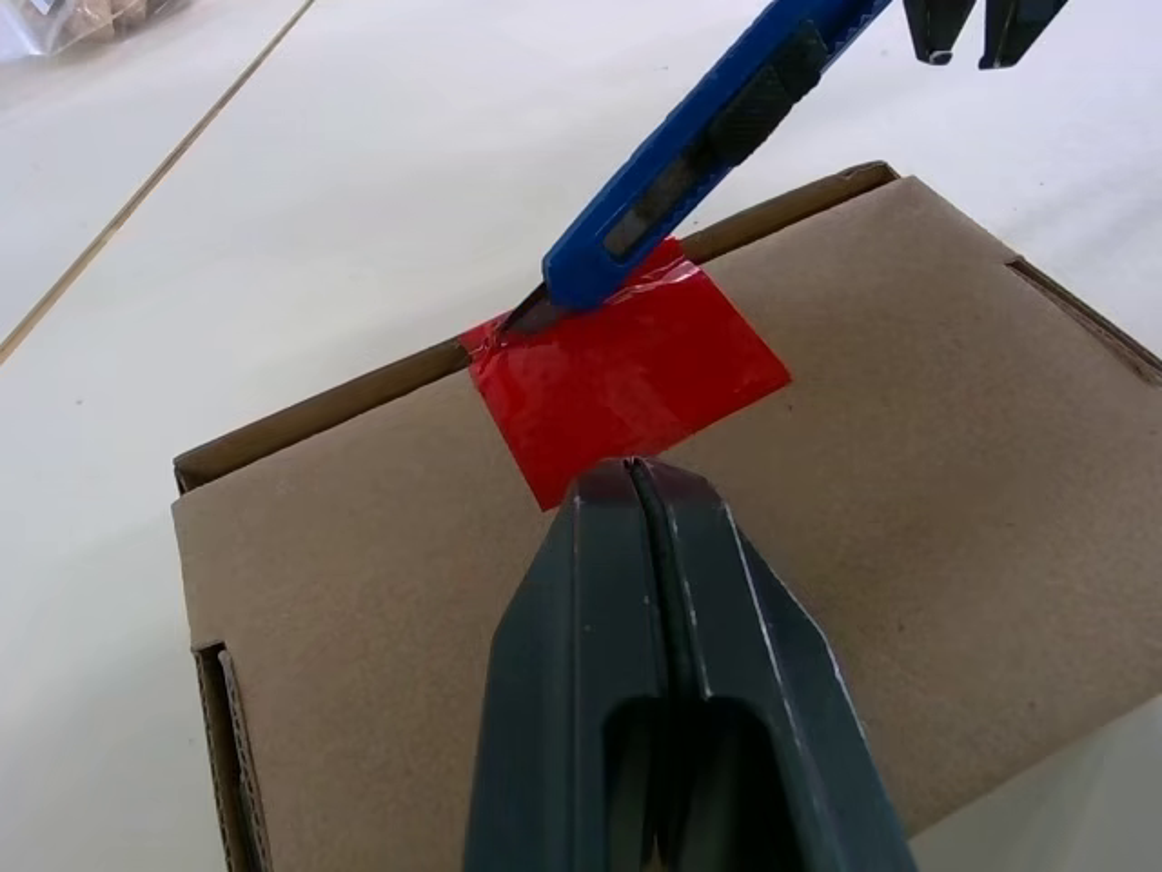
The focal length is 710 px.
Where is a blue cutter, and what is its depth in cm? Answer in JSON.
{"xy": [776, 62], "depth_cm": 11.0}
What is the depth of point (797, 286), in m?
0.127
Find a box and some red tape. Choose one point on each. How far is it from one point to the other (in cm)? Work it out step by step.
Box: at (950, 482), depth ~ 10.3 cm
Red tape: at (627, 376), depth ~ 12.0 cm
Difference in the image plane ~ 4.9 cm
Depth difference = 12.0 - 10.3 = 1.7 cm
Distance = sqrt(difference in the image plane**2 + depth difference**2) = sqrt(4.9**2 + 1.7**2) = 5.2 cm
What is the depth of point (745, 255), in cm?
13.4
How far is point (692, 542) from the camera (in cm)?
7.0
